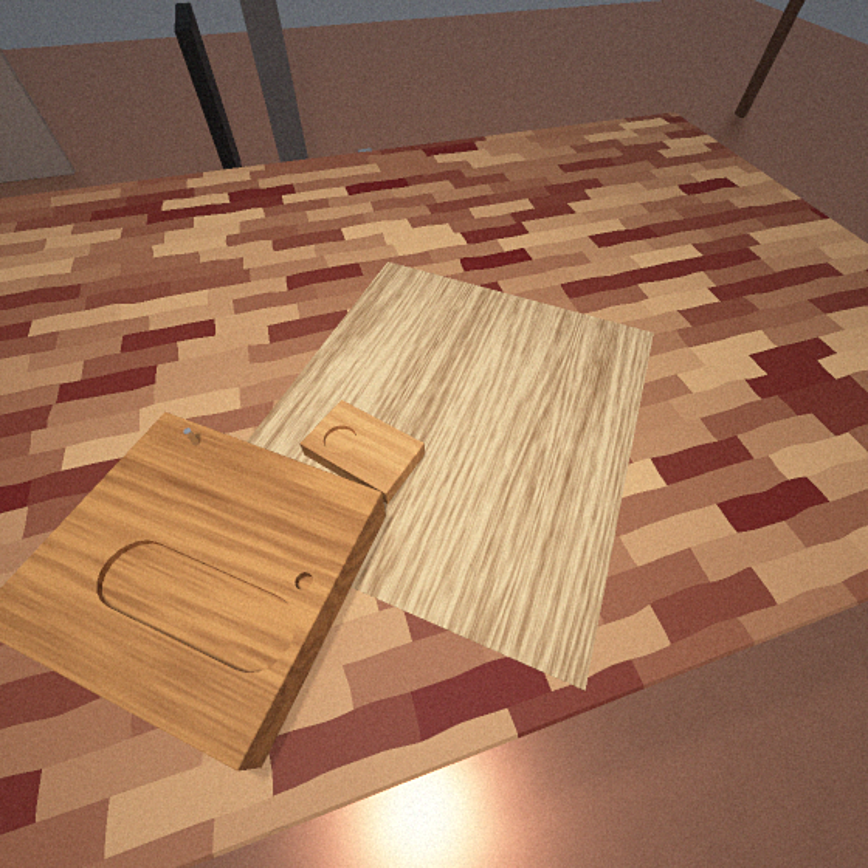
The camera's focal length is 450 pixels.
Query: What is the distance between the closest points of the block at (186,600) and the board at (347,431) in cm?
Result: 0.8
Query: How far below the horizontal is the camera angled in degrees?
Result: 55
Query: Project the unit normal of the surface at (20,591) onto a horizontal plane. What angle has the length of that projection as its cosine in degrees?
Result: 90
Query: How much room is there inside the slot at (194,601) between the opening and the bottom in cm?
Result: 0.5
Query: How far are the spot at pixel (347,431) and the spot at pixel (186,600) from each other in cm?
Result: 14.6
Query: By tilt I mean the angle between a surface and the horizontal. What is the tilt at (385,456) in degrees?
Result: 0
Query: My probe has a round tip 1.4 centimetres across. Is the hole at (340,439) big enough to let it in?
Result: yes
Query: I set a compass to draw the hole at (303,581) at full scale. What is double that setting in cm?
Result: 1.0
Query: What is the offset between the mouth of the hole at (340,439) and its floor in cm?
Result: 0.4
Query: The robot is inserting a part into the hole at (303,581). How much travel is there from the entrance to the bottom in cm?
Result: 0.7
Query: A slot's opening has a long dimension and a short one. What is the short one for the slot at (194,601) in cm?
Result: 3.8
